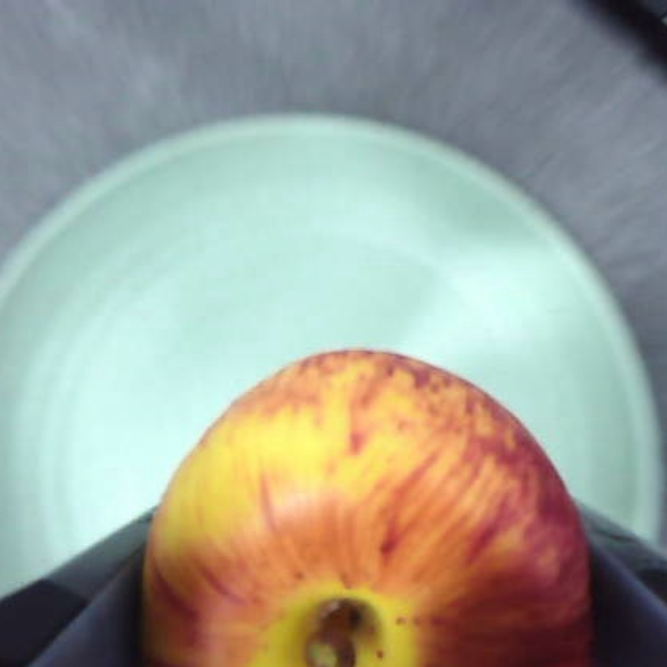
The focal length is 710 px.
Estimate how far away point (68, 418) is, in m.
0.23
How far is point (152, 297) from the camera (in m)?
0.23
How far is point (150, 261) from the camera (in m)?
0.23
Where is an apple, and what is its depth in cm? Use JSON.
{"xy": [365, 536], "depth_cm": 8.6}
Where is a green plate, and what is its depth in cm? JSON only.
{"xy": [250, 245], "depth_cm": 23.6}
